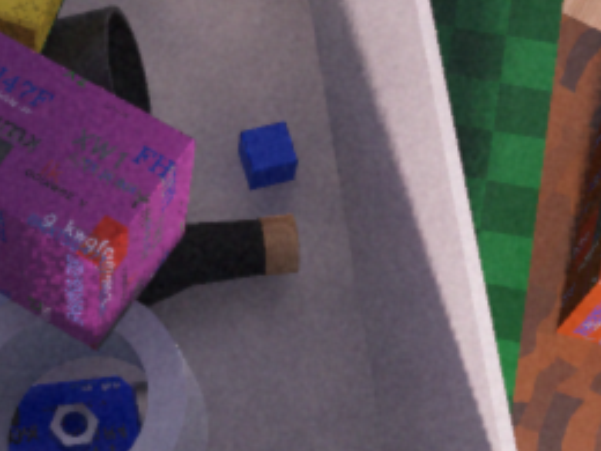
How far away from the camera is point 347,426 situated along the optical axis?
779mm

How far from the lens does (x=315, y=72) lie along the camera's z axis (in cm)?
85.3

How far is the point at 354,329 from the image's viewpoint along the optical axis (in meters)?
0.799

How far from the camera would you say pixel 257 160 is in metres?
0.803
